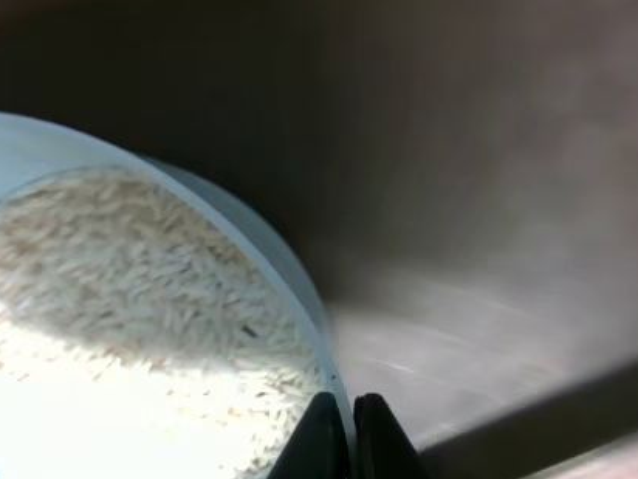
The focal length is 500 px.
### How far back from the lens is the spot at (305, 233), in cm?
12.4 cm.

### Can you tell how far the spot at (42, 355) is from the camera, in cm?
12.5 cm.

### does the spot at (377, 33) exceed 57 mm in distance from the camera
Yes.

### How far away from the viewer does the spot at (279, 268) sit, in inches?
4.6 in.

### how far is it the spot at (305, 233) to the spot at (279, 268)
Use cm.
1.2 cm.

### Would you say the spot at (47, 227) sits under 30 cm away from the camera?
Yes.

